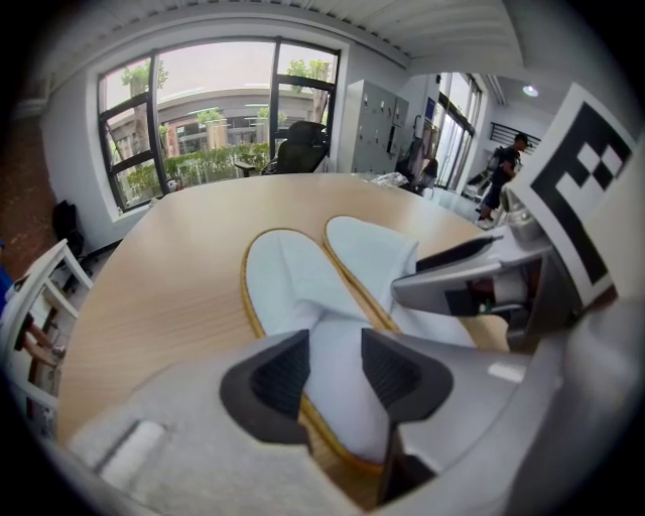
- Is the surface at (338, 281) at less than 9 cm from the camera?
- no
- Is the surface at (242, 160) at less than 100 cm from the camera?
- no
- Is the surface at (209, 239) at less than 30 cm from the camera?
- yes
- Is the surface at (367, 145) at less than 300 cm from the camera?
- yes
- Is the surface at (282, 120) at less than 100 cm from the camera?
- no
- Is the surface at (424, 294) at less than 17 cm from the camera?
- yes
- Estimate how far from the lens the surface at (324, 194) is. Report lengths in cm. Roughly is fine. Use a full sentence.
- The photo places the surface at (324, 194) at a depth of 41 cm.
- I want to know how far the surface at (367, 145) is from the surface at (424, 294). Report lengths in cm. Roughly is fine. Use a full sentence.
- From the surface at (367, 145) to the surface at (424, 294) it is 220 cm.
